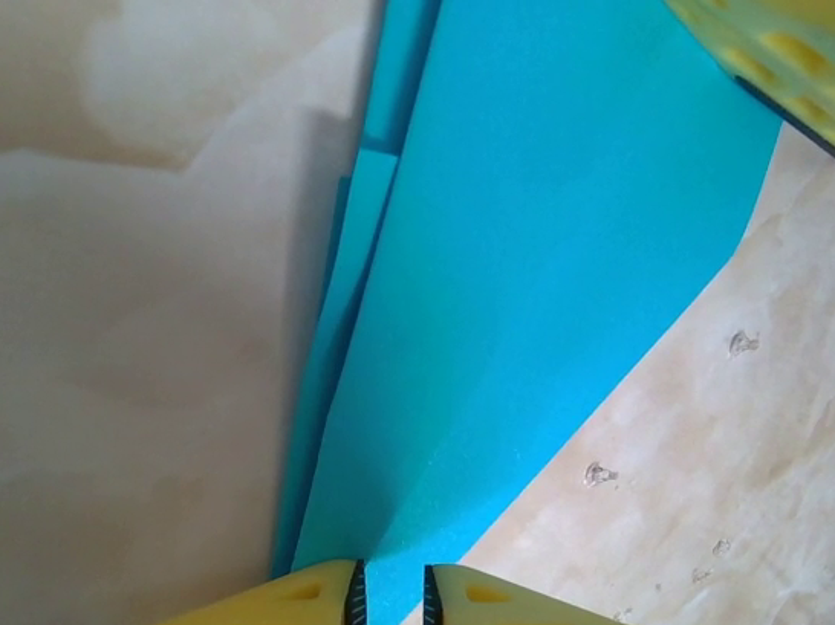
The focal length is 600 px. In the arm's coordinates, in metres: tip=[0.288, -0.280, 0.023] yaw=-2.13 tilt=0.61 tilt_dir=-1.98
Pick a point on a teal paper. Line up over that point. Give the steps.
Teal paper: pixel (581, 168)
Going straight down, the gripper lands at: (370, 566)
Error right in the picture: about 0.039 m
Error up in the picture: about 0.062 m
Picture right, in the arm's axes = (cos(yaw), sin(yaw)) = (cos(-2.13), sin(-2.13)) = (-0.531, -0.848)
Picture up, in the arm's axes = (-sin(yaw), cos(yaw)) = (0.848, -0.531)
Move = error right * picture right + error up * picture up = 0.039 * (-0.531, -0.848) + 0.062 * (0.848, -0.531) = (0.032, -0.066) m
Goal = tip + move = (0.288, -0.280) + (0.032, -0.066) = (0.320, -0.346) m
Length of the move = sqrt(0.032^2 + (-0.066)^2) = 0.073 m
Already lined up (within 0.02 m)? 0.073 >= 0.02, so no
